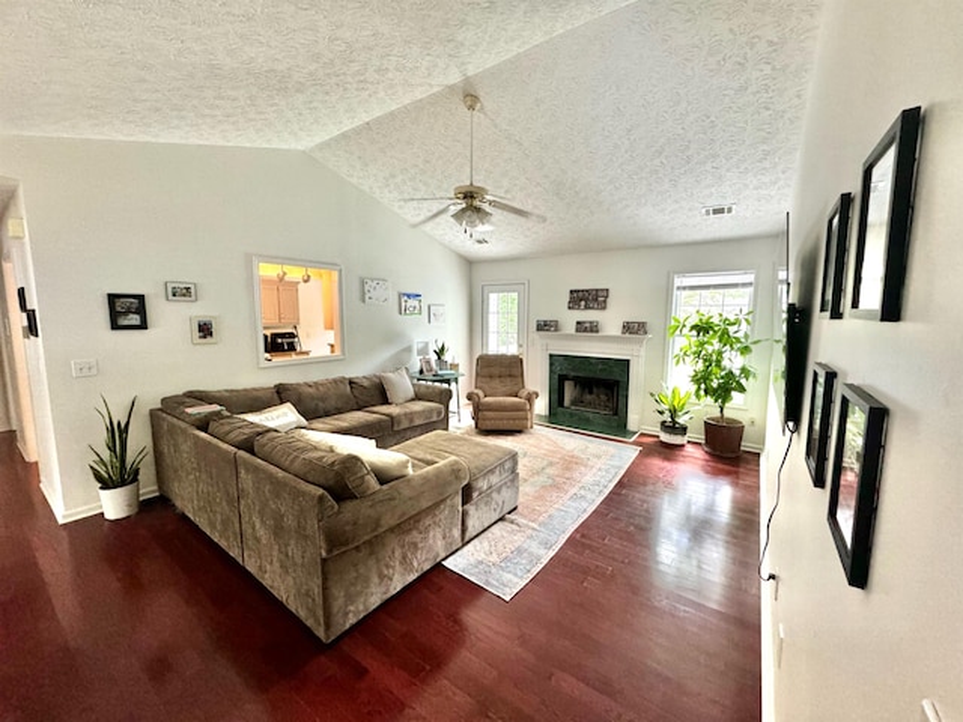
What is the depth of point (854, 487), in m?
0.66
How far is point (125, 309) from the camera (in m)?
3.18
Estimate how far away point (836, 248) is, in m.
1.05
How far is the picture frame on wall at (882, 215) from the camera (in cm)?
60.4
